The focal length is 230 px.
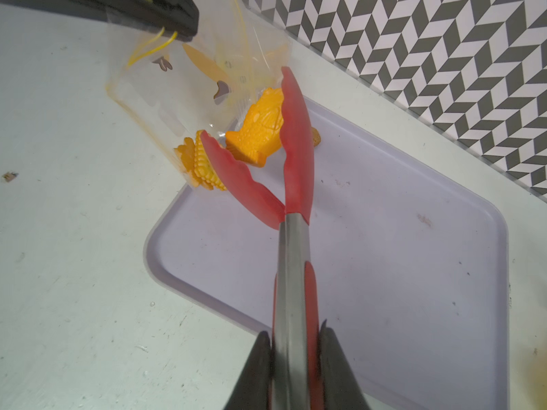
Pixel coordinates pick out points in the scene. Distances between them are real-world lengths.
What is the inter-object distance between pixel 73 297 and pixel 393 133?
0.446 m

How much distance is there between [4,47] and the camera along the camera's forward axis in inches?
10.36

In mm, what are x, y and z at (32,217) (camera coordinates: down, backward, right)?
(11, -206, -214)

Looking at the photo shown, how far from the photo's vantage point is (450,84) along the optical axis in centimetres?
35.5

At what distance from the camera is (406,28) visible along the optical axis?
33.9 cm

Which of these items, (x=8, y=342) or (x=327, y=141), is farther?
(x=327, y=141)

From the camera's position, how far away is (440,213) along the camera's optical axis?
12.91 inches

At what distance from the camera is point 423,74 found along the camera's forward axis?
0.362 m

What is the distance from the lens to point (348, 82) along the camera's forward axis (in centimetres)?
40.0

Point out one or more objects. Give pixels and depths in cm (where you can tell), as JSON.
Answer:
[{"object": "small brown cookie", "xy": [316, 137]}, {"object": "orange fish cookie", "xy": [258, 130]}, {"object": "ridged yellow cookie", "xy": [201, 162]}, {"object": "lavender tray", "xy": [398, 248], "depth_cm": 28.9}, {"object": "clear resealable bag", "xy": [163, 85]}]

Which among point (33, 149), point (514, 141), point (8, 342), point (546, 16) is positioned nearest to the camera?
point (8, 342)

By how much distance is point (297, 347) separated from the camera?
0.241ft

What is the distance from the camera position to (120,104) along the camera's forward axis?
26.8 centimetres

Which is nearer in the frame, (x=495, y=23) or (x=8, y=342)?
(x=8, y=342)

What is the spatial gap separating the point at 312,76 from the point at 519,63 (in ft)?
0.900

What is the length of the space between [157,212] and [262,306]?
137 millimetres

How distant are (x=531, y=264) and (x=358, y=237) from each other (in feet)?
0.931

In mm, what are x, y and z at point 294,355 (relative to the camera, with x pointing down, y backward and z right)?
(45, -72, 7)
